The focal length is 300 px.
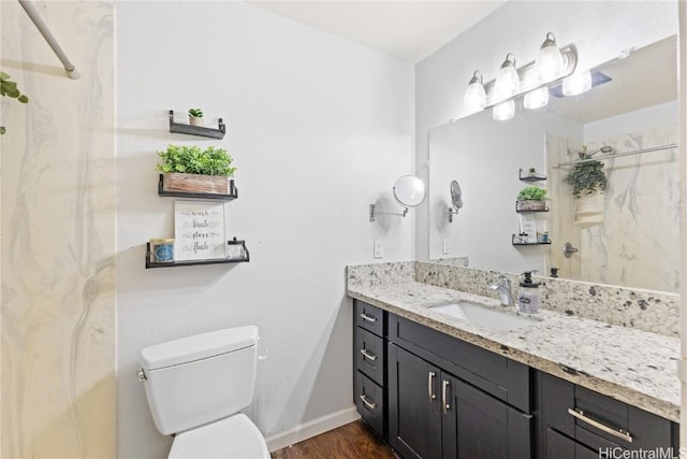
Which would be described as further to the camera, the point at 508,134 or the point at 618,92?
the point at 508,134

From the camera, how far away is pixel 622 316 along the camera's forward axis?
1.17 meters

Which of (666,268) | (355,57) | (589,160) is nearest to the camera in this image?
(666,268)

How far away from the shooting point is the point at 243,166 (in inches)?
62.7

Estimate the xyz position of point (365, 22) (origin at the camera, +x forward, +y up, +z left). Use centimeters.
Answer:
(175, 122, -13)

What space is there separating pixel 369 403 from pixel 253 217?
1292 mm

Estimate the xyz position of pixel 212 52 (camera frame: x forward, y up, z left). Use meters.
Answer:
(1.52, 0.91, 0.68)

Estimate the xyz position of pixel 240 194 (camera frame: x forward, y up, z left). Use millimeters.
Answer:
(1581, 189, 546)

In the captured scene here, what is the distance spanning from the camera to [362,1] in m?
1.60

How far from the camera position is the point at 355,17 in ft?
5.63

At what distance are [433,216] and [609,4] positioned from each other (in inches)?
50.3

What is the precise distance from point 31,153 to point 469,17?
227 centimetres

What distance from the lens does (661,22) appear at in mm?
1092

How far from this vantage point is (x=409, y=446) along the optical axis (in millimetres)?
1447

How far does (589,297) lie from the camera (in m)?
1.27

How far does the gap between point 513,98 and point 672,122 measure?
2.10 ft

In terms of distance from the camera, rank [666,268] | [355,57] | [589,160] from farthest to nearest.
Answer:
[355,57] > [589,160] > [666,268]

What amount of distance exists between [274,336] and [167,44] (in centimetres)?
158

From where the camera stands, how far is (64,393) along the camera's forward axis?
125 cm

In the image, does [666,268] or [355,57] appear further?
[355,57]

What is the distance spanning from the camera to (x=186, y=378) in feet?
4.06

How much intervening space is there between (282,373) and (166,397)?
64 centimetres

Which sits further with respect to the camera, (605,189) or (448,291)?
(448,291)
